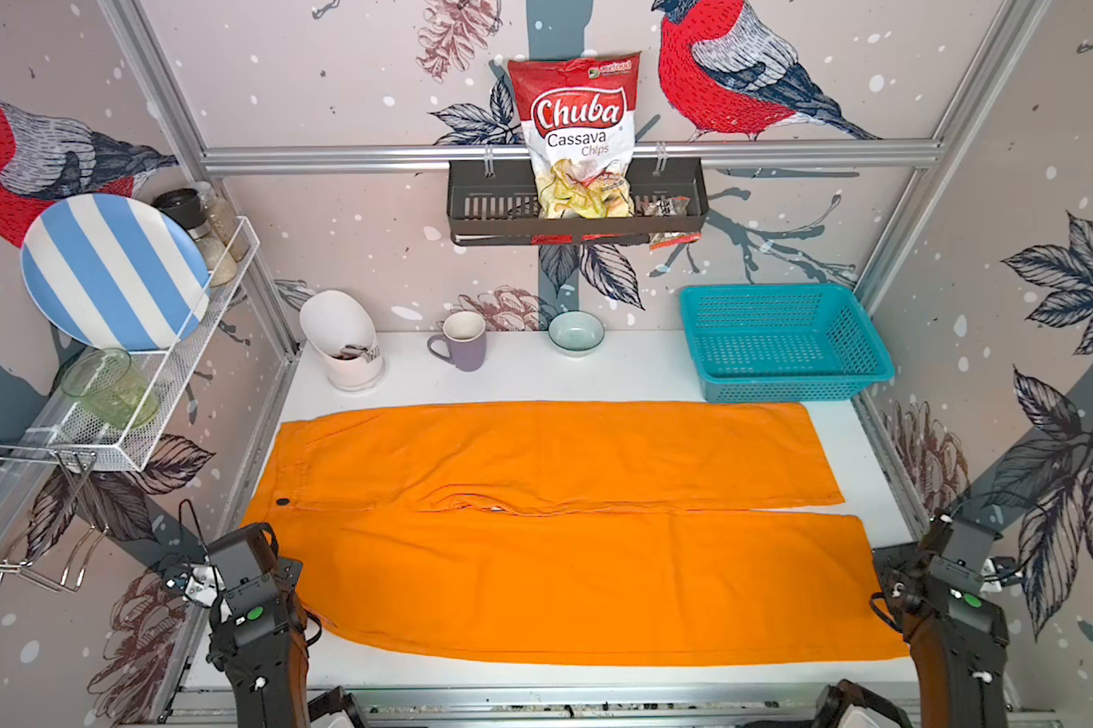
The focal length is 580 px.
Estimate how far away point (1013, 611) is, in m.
0.83
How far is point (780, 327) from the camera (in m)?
1.24
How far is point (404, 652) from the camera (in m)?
0.83
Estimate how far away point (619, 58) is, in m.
0.80
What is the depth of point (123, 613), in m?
0.80
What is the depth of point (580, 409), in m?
1.13
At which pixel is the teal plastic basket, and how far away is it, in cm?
(771, 342), 123.6 cm
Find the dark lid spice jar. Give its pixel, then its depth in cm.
(185, 204), 80.5 cm
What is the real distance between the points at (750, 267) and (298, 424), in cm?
94.1
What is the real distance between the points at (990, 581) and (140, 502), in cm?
112.6
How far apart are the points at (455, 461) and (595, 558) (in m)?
0.30
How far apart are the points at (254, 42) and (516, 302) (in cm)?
62.2
